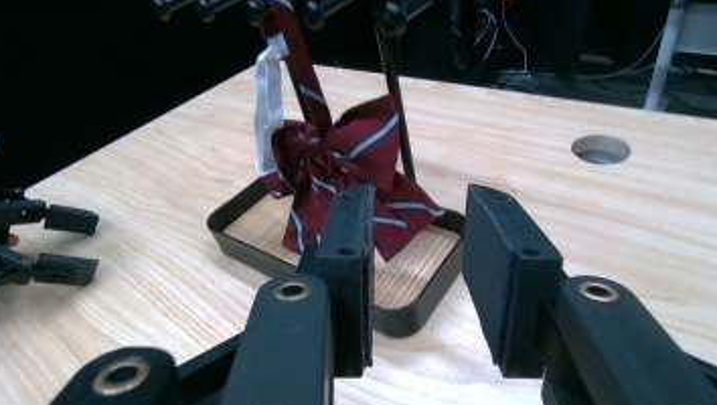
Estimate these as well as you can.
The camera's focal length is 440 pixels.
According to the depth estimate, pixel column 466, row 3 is one hundred seventy-two centimetres from the camera.
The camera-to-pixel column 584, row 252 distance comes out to thirty centimetres.
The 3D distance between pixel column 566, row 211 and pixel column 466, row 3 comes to one hundred sixty-two centimetres.
